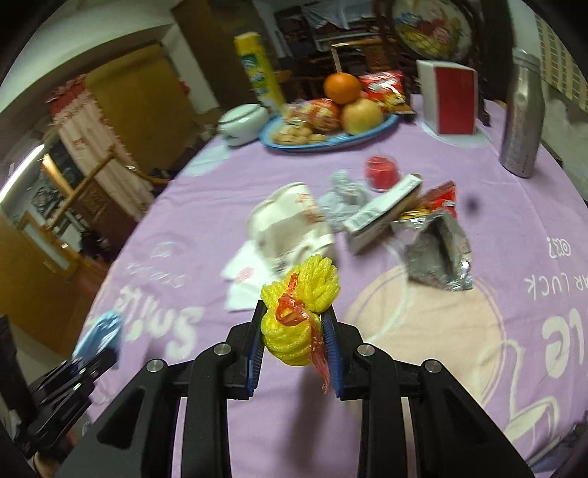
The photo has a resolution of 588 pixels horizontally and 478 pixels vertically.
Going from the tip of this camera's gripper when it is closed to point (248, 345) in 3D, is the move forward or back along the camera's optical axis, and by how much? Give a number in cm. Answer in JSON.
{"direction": "back", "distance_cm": 4.7}

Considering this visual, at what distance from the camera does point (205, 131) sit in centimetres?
201.4

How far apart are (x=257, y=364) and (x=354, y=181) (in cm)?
28.5

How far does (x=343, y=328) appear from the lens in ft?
0.303

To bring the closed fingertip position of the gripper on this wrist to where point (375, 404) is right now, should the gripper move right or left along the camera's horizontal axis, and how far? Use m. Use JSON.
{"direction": "right", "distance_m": 0.022}

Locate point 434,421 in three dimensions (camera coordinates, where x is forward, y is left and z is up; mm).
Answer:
(41, -40, -49)

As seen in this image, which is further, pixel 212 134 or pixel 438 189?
pixel 212 134

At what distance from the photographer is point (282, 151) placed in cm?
42.9

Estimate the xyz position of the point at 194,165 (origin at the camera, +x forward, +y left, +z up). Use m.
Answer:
(0.554, 0.283, 0.236)

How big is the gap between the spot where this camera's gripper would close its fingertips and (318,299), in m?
0.028

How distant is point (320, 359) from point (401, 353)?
102 millimetres

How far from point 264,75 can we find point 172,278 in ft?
1.733

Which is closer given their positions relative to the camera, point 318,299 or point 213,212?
point 318,299

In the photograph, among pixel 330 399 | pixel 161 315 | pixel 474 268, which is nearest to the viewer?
pixel 330 399

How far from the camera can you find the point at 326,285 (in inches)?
4.47

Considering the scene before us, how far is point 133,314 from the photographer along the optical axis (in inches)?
11.03

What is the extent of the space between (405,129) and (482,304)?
1.207 feet

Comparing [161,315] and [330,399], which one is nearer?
[330,399]

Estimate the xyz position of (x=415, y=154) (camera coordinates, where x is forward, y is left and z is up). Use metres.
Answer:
(0.309, -0.195, 0.156)

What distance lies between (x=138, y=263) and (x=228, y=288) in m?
0.243

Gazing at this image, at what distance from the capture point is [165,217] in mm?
419

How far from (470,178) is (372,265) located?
212 millimetres

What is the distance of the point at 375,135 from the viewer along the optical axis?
370 millimetres

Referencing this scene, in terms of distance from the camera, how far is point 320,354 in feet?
0.311

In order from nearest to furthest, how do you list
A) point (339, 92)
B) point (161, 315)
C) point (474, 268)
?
point (474, 268), point (161, 315), point (339, 92)

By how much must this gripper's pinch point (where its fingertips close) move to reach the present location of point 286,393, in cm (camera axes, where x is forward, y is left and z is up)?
(3.4, 0.9, -8.4)

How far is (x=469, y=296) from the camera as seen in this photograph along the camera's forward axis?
0.525ft
